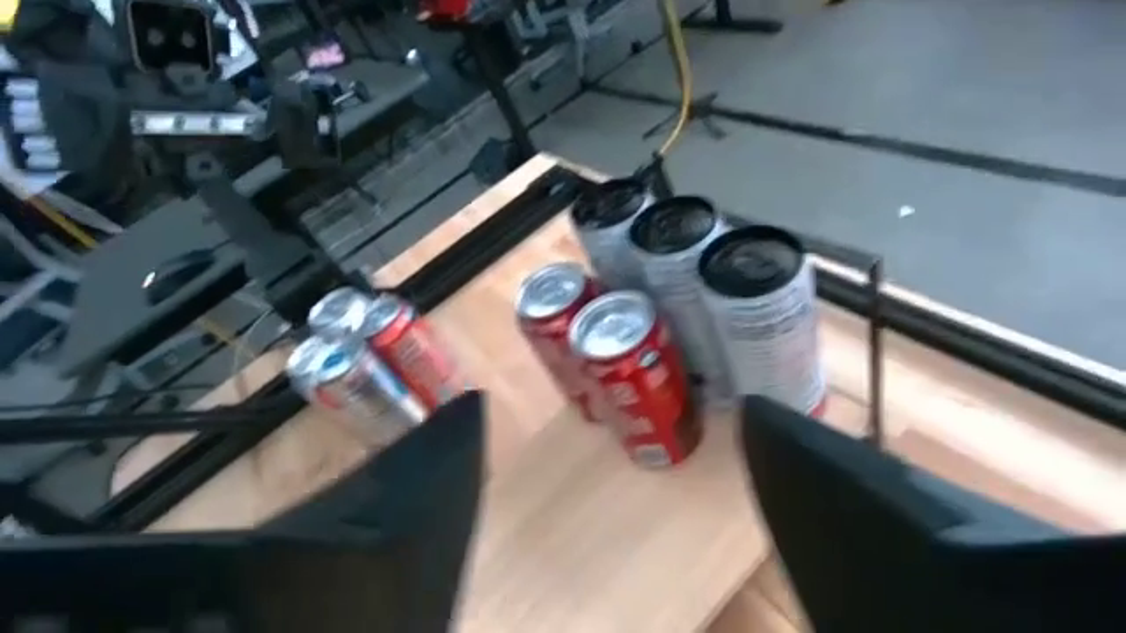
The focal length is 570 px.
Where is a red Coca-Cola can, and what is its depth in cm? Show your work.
Pixel: (620, 336)
Endpoints: (603, 397), (681, 359)
Apparent span = √((681 - 603)² + (397 - 359)²) = 87 px
Actual span ≈ 5.4 cm
Distance from the camera = focal length · actual span / apparent span = 570 · 5.4 / 87 = 35.4 cm
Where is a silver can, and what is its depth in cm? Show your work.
Pixel: (757, 266)
Endpoints: (716, 328), (817, 317)
Apparent span = √((817 - 716)² + (328 - 317)²) = 102 px
Actual span ≈ 5.2 cm
Distance from the camera = focal length · actual span / apparent span = 570 · 5.2 / 102 = 29.1 cm
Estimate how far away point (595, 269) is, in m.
0.40
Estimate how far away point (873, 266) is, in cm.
29.2
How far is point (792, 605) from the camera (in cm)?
35.8
